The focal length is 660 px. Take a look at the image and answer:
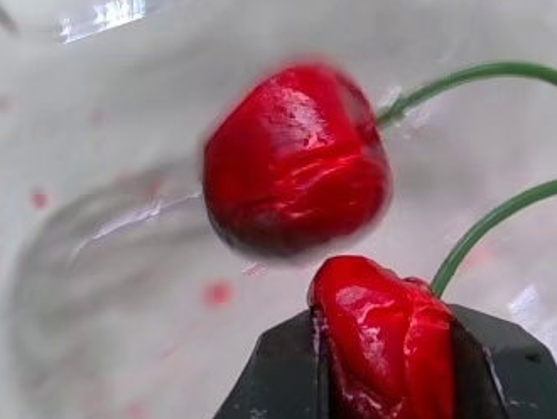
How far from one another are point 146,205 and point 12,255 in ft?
0.129

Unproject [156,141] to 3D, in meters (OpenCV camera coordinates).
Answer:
(-0.035, -0.019, 0.198)

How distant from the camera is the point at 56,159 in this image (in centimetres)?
19.7

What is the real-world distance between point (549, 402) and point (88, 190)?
15.4cm

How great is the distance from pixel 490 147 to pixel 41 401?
0.145 m

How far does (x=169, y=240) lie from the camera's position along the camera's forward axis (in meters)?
0.190

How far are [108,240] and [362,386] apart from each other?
0.412 feet

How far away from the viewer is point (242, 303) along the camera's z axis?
0.186 meters

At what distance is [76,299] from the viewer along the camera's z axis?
18.6 cm

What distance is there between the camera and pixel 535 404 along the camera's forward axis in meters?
0.066

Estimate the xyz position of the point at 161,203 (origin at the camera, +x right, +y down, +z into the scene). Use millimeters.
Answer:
(-33, -1, 193)

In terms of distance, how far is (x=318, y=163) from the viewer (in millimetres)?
97

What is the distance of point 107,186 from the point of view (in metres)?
0.194

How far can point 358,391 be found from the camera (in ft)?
0.260

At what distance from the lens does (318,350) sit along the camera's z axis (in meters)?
0.079

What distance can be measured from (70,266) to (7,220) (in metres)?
0.022

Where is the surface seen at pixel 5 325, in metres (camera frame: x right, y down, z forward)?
(-0.075, 0.032, 0.185)
